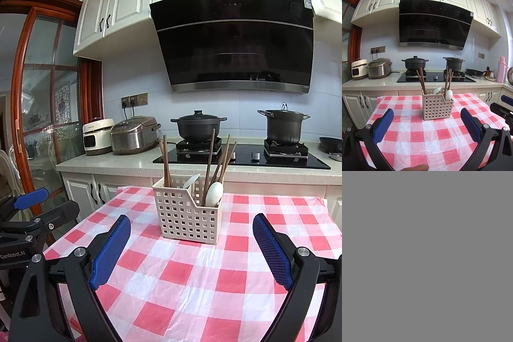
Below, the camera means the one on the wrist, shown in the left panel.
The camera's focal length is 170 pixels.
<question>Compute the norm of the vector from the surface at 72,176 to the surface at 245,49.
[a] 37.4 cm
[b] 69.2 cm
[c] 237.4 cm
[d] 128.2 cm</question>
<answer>[d] 128.2 cm</answer>
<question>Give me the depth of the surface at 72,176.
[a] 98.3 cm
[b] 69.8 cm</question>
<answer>[a] 98.3 cm</answer>
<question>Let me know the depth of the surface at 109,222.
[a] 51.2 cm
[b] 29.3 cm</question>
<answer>[a] 51.2 cm</answer>
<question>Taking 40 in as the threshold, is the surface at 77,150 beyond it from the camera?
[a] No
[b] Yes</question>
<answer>[b] Yes</answer>
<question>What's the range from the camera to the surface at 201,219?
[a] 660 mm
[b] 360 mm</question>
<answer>[b] 360 mm</answer>
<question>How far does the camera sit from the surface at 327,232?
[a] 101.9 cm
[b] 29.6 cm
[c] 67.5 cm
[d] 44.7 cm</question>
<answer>[b] 29.6 cm</answer>
